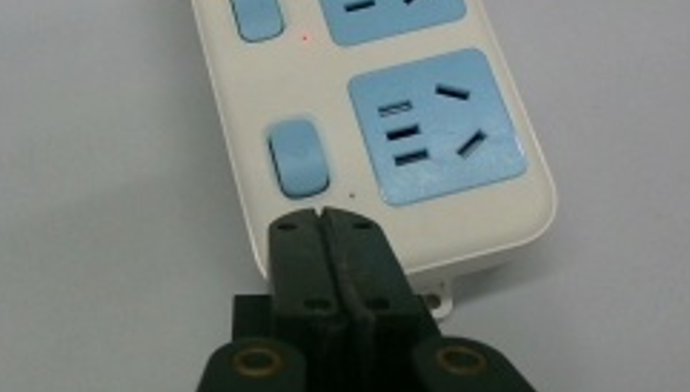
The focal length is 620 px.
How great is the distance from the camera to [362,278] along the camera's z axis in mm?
88

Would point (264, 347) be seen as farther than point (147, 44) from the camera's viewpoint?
No

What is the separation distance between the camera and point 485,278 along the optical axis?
0.170 m

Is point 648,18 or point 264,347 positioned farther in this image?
point 648,18

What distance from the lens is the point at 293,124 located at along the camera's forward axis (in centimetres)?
14.6

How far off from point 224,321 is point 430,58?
0.084 meters

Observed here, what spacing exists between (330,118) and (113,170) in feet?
0.222

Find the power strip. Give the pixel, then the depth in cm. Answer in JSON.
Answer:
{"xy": [370, 58], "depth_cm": 15.3}

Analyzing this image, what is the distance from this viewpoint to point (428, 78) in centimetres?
15.2

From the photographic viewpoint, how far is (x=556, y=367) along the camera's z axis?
0.163 m

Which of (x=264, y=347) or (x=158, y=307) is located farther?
(x=158, y=307)

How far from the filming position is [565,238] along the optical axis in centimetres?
17.4

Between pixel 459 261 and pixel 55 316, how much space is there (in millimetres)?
105

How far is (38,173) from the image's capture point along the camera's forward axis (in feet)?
0.557

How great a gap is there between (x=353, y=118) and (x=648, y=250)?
0.089 meters

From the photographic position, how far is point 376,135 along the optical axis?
14.7 centimetres

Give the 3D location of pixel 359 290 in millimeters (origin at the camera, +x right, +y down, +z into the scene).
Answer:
(2, 13, 85)

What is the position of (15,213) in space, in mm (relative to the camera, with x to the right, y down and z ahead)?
(-93, 5, 166)
